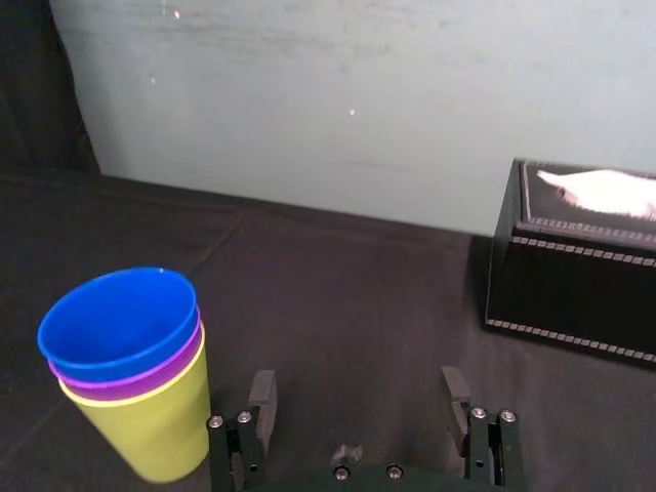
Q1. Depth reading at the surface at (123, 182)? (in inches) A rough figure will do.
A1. 21in or so.

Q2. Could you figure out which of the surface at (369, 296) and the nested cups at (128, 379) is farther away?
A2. Probably the surface at (369, 296).

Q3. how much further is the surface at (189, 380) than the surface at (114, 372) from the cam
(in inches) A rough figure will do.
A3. Around 1in, I think.

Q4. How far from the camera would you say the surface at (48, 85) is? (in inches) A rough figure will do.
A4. It's roughly 27in from the lens.

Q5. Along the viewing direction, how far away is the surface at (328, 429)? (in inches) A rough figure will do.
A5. I'd estimate 10in.

